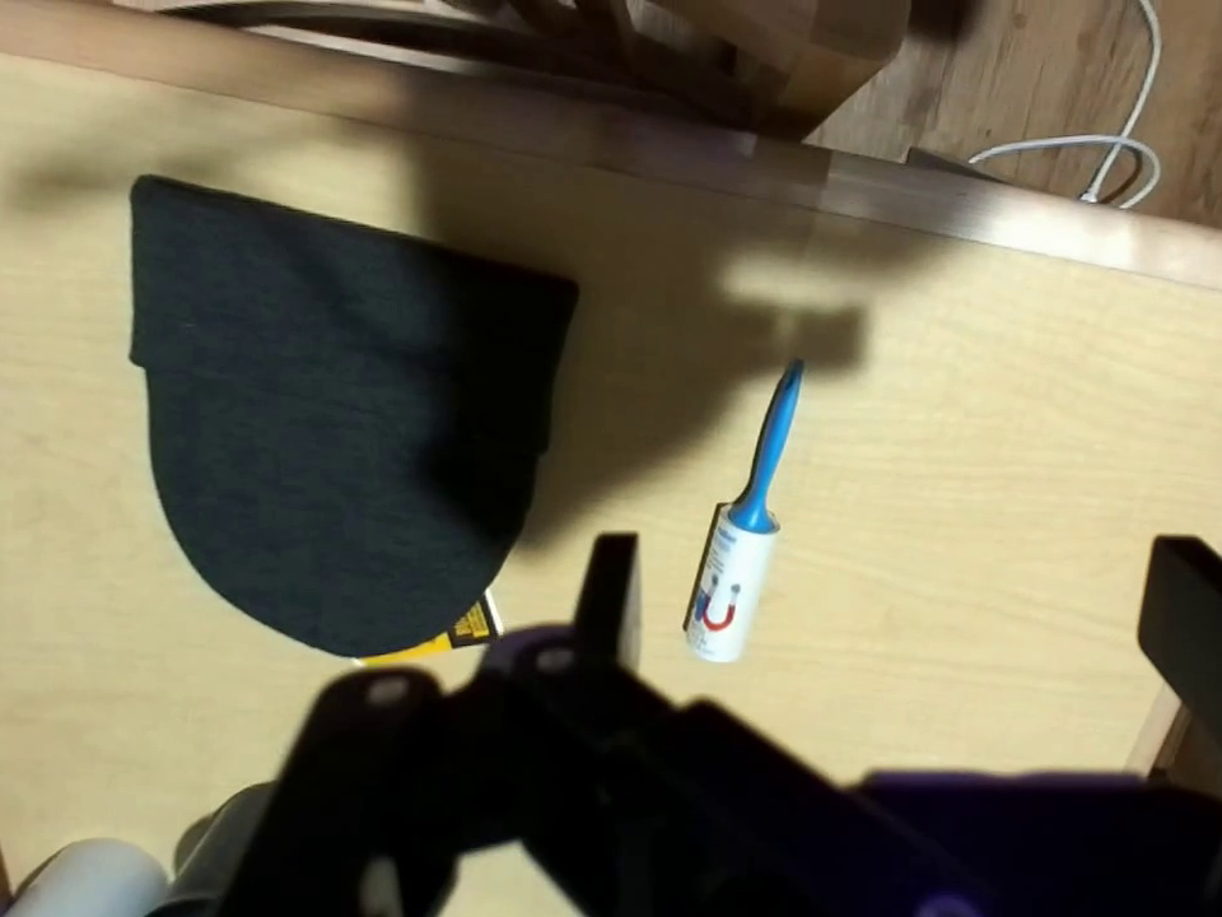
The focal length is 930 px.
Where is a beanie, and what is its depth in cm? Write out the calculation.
Position in the image: (337, 419)
Edge pixels: (147, 391), (533, 484)
Size in the image = sqrt((533 - 147)^2 + (484 - 391)^2) = 397 px
Real size: about 18.3 cm
Distance = focal length * real size / size in the image = 930 * 18.3 / 397 = 42.9 cm
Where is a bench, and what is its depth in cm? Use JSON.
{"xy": [973, 573], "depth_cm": 51.3}
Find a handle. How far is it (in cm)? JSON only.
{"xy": [769, 447], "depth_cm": 47.2}
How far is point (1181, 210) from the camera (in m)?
1.233
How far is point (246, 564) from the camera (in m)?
0.472
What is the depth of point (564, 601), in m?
0.512
